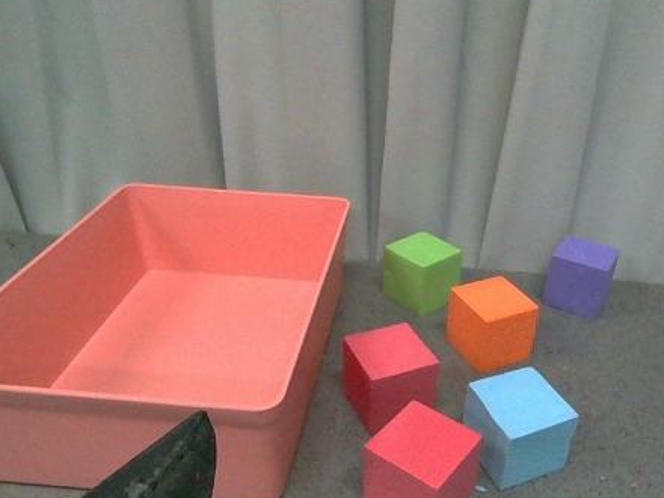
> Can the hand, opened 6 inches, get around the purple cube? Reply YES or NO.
YES.
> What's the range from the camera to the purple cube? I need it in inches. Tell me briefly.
Roughly 24.9 inches from the viewpoint.
